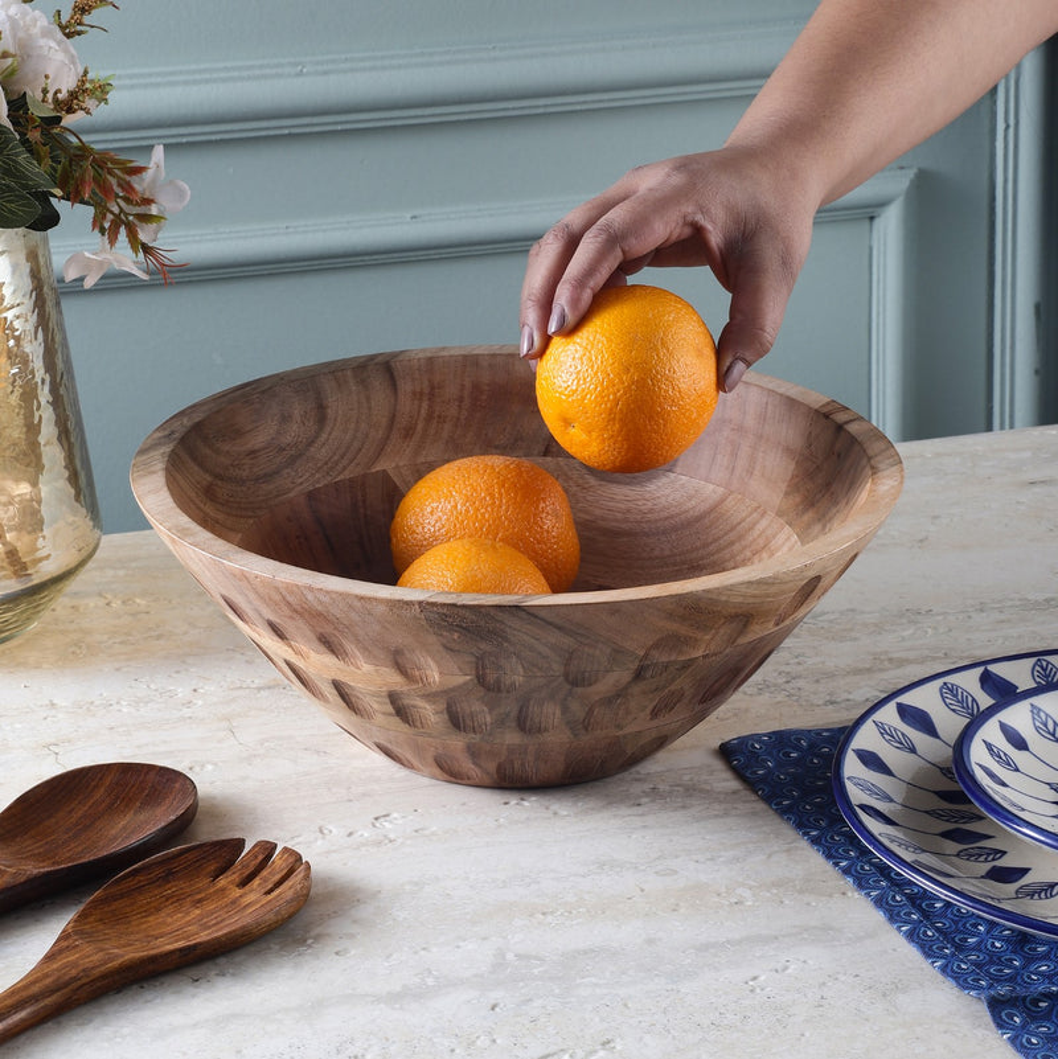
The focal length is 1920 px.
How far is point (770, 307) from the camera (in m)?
0.838
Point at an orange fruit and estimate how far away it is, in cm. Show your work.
Position in the image: (489, 513)
Opposite edges: (401, 503), (575, 526)
Size in pixels = √((575 - 401)² + (526 - 503)²) = 176 px
Actual size ≈ 7.4 cm
Depth = focal length × actual size / size in pixels = 1920 × 7.4 / 176 = 80.7 cm
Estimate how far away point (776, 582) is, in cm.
66.8
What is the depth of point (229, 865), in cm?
68.9
